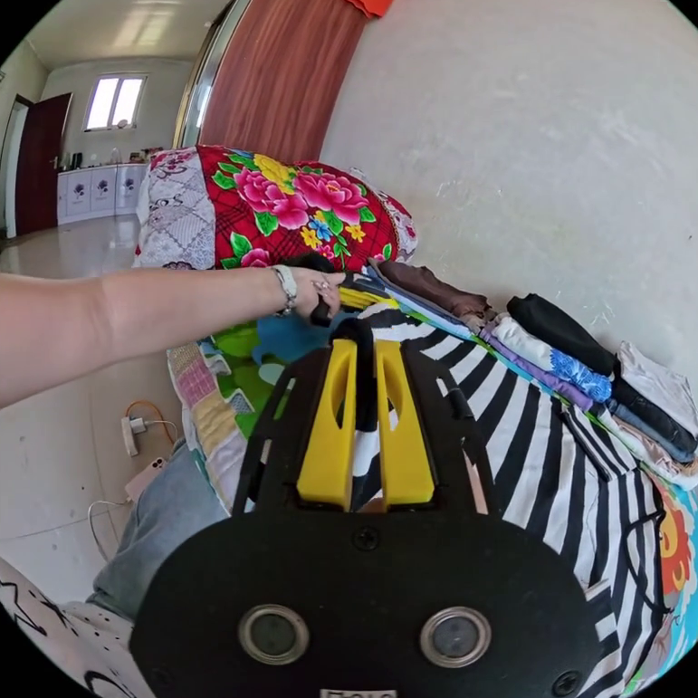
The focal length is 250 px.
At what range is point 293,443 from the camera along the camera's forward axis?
0.238 feet

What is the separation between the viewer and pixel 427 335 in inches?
28.58

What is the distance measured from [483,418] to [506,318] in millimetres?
465

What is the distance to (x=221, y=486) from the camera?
0.34 metres

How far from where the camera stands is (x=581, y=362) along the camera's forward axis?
605 millimetres

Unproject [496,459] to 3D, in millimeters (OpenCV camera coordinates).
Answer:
(267, 204, 393)

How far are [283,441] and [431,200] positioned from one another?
1.49m

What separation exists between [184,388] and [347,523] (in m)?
0.52

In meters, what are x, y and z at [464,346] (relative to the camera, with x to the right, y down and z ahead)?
(0.360, -0.008, 0.743)

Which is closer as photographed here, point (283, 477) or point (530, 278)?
point (283, 477)

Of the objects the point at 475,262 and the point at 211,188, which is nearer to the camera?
the point at 211,188

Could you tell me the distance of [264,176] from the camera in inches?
32.78

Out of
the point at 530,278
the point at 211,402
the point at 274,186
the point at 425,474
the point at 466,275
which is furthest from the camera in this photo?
the point at 466,275

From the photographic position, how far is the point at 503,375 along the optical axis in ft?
2.21

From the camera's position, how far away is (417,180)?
4.007 ft

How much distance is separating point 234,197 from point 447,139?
1.14 metres

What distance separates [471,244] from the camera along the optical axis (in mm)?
1146

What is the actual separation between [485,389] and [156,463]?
135.3 cm

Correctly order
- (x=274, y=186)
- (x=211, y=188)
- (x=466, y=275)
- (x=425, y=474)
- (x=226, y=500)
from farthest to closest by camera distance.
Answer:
(x=466, y=275), (x=274, y=186), (x=211, y=188), (x=226, y=500), (x=425, y=474)

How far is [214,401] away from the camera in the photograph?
41.6 centimetres

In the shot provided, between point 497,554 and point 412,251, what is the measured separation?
1408 mm

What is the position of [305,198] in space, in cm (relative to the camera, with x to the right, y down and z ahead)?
(-18.1, -59.7, 91.2)

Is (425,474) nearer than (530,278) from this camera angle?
Yes
